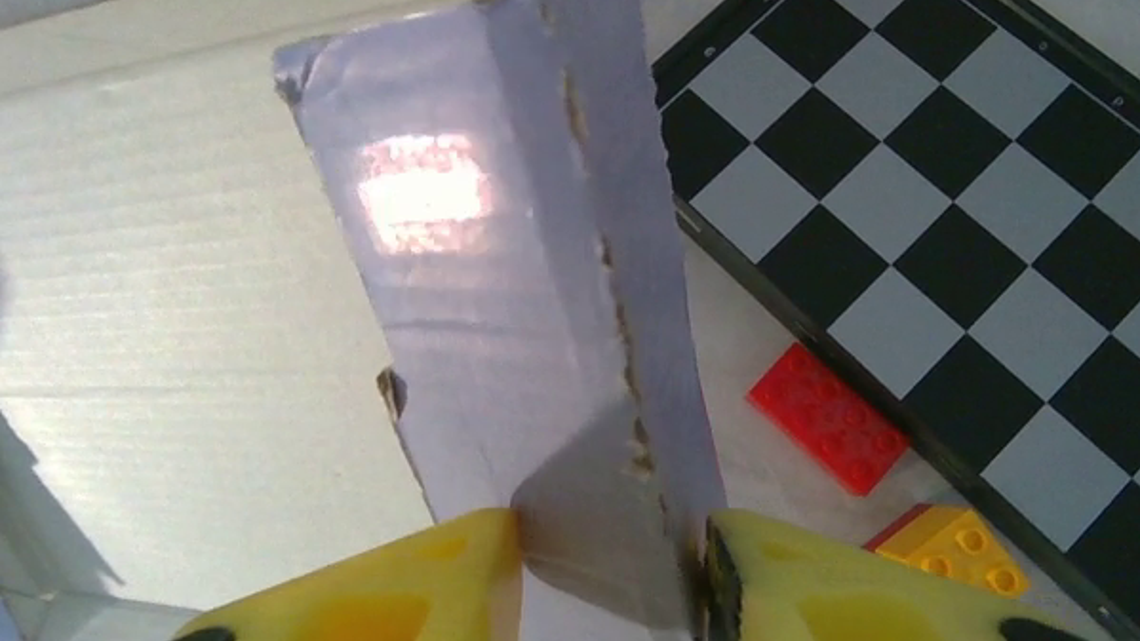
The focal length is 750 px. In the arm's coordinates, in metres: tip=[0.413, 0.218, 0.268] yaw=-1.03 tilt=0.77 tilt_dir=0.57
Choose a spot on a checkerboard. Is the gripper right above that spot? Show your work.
Checkerboard: at (952, 172)
Going straight down, the gripper lands at: (612, 549)
Offset right in the image ≈ 0.143 m
Offset up in the image ≈ 0.141 m
Image right, in the arm's axes = (cos(yaw), sin(yaw)) = (cos(-1.03), sin(-1.03)) = (0.515, -0.857)
Image up, in the arm's axes = (-sin(yaw), cos(yaw)) = (0.857, 0.515)
Move = offset right × image right + offset up × image up = 0.143 × (0.515, -0.857) + 0.141 × (0.857, 0.515) = (0.194, -0.050) m
Goal = tip + move = (0.413, 0.218) + (0.194, -0.050) = (0.607, 0.168) m
Length of the move = √(0.194² + (-0.050)²) = 0.200 m
Lined up (within 0.02 m)? 0.200 ≥ 0.02, so no
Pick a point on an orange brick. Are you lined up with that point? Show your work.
Orange brick: at (943, 535)
Going straight down, the gripper lands at: (612, 549)
Offset right in the image ≈ 0.113 m
Offset up in the image ≈ -0.007 m
Image right, in the arm's axes = (cos(yaw), sin(yaw)) = (cos(-1.03), sin(-1.03)) = (0.515, -0.857)
Image up, in the arm's axes = (-sin(yaw), cos(yaw)) = (0.857, 0.515)
Move = offset right × image right + offset up × image up = 0.113 × (0.515, -0.857) + (-0.007) × (0.857, 0.515) = (0.052, -0.100) m
Goal = tip + move = (0.413, 0.218) + (0.052, -0.100) = (0.465, 0.118) m
Length of the move = √(0.052² + (-0.100)²) = 0.113 m
Lined up (within 0.02 m)? 0.113 ≥ 0.02, so no
